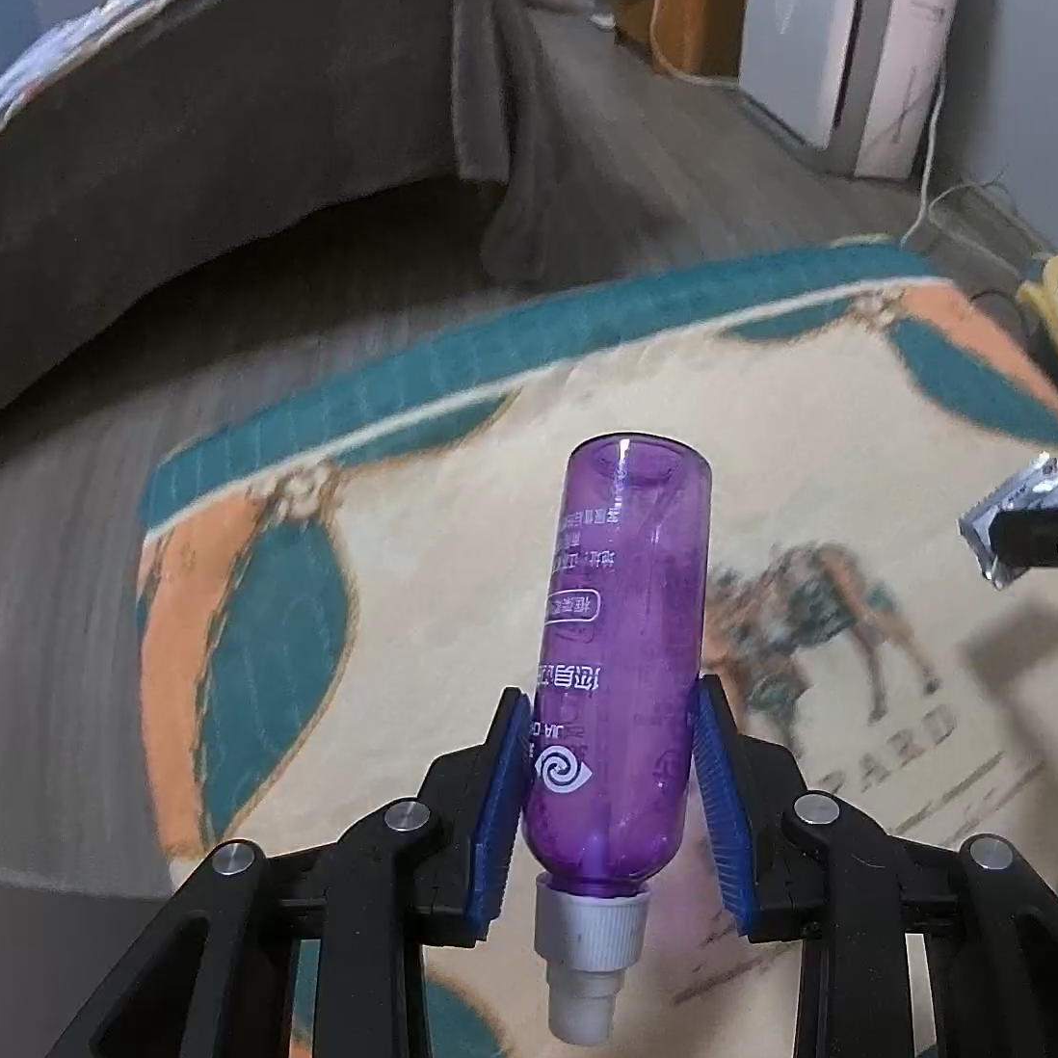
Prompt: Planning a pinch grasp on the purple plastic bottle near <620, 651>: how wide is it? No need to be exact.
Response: 3 cm

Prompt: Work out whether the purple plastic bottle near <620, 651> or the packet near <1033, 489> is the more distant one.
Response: the packet

